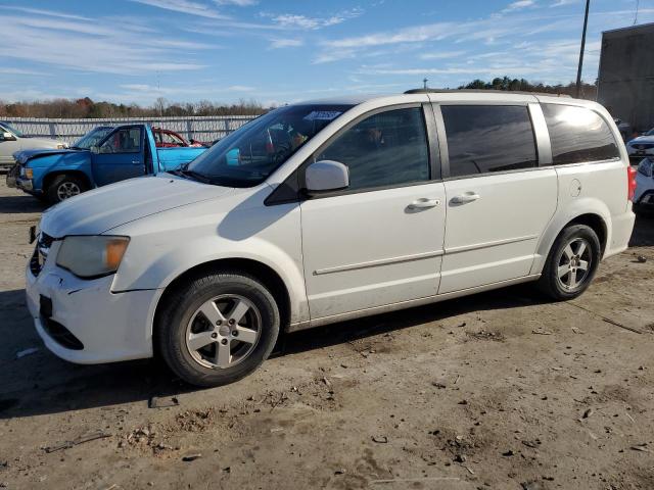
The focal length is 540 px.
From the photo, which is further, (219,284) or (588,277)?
(588,277)

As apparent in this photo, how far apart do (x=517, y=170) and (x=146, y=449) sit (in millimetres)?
3340

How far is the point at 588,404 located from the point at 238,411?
2.08 metres

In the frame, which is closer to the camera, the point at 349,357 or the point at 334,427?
the point at 334,427

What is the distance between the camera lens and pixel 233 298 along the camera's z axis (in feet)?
10.9

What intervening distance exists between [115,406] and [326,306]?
144 cm

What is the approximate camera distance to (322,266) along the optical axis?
140 inches

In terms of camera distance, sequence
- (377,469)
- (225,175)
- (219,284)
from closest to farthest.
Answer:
1. (377,469)
2. (219,284)
3. (225,175)

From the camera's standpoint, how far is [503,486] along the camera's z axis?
2.50 metres

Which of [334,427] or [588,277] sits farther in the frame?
[588,277]

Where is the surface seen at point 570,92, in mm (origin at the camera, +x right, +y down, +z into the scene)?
(14131, -8858, 31109)

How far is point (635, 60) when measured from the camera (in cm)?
2655

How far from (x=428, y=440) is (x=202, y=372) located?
141 cm

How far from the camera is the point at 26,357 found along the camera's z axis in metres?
3.83

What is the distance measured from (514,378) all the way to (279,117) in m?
2.58

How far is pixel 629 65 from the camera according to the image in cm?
2677

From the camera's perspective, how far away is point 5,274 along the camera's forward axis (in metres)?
5.86

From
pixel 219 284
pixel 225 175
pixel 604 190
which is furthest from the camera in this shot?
pixel 604 190

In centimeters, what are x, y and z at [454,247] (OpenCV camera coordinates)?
(96, 2, 403)

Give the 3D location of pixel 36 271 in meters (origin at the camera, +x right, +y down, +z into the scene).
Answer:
(-1.90, 0.17, 3.51)

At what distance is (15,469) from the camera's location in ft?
8.62

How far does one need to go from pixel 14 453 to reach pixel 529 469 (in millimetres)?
2592

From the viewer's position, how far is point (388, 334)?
4.27 metres
